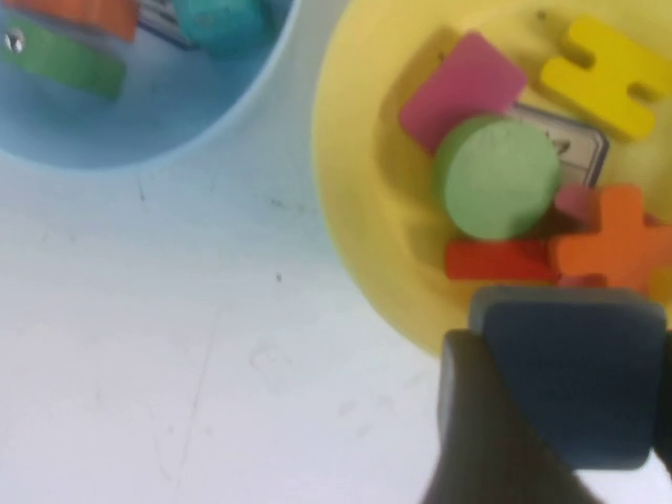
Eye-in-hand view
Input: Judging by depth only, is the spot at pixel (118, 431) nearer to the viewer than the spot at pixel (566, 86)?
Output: no
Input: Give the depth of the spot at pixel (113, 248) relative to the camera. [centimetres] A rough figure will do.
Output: The depth is 22 centimeters.
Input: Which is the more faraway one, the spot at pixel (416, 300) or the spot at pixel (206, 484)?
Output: The spot at pixel (206, 484), by depth.
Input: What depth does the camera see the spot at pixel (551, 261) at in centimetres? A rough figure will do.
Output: It's roughly 18 centimeters from the lens.
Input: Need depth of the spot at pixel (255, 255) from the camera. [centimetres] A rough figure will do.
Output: Around 21 centimeters.
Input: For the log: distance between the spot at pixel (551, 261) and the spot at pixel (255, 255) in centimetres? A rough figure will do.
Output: approx 9 centimeters
